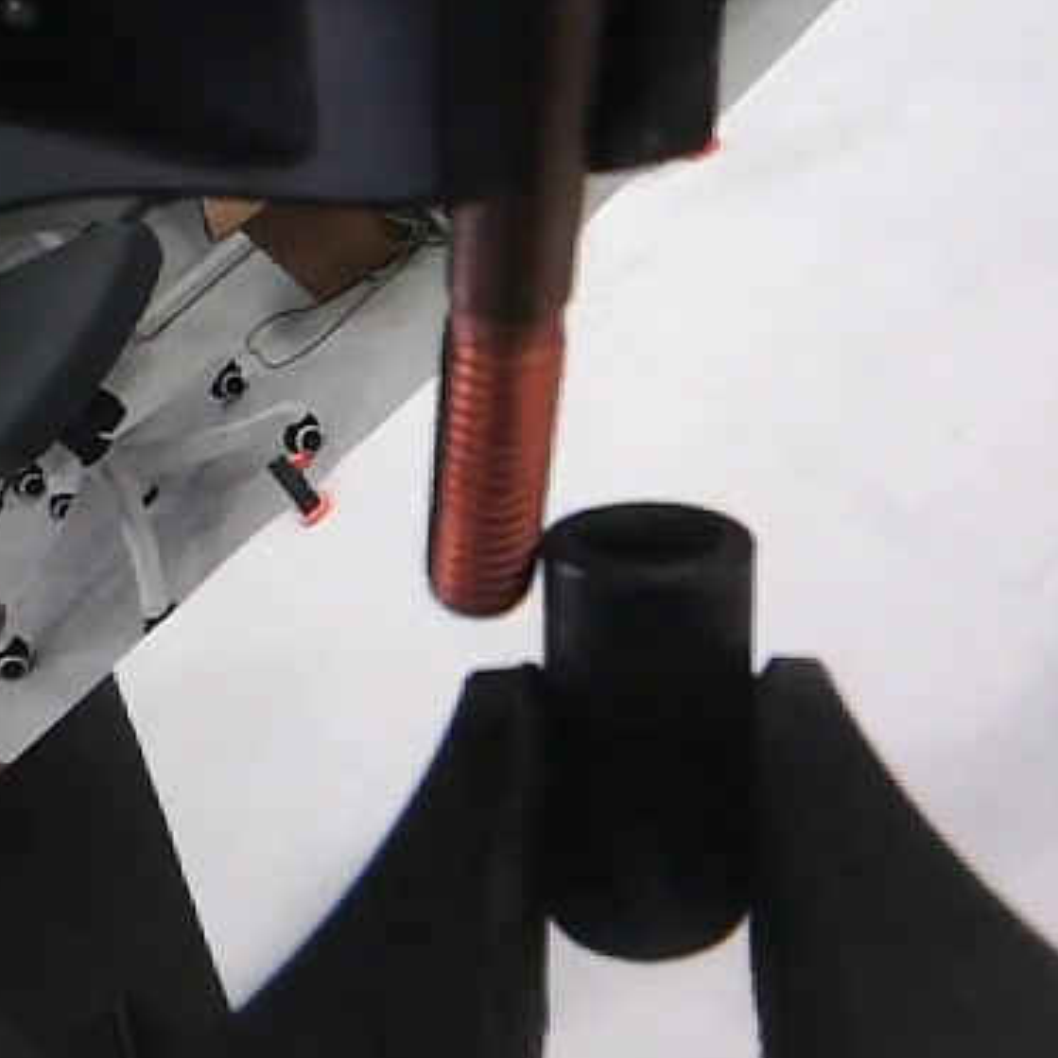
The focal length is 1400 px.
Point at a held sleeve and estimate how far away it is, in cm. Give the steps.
Location: (650, 568)
Edges: (645, 960), (649, 503)
Size in pixels = √((649 − 645)² + (960 − 503)²) = 457 px
Actual size ≈ 3.5 cm
Distance = focal length × actual size ÷ size in pixels = 1400 × 3.5 ÷ 457 = 10.7 cm
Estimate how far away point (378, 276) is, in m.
2.680
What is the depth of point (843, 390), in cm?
59.3
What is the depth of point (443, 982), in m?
0.075
